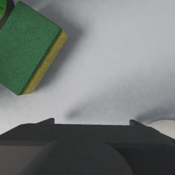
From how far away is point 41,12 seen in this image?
0.171 m

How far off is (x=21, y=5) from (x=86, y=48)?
0.096 metres

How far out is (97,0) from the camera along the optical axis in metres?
0.154

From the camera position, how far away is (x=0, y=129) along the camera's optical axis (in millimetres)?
195

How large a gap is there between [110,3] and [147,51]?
0.292 ft

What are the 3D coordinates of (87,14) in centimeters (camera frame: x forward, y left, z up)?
(15.8, -0.1, 10.8)

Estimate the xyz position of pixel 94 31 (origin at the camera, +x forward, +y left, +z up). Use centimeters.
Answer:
(15.8, -1.1, 8.2)

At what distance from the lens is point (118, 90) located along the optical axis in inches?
6.13

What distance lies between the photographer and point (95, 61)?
160mm

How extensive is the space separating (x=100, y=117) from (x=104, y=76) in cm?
6.3

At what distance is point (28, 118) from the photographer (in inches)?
7.28

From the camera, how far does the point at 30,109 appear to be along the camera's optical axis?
18.3cm

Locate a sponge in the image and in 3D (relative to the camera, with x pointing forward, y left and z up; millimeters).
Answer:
(23, 50), at (149, 81, 48)

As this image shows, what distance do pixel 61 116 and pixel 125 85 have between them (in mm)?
107

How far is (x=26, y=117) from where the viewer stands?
7.30 inches
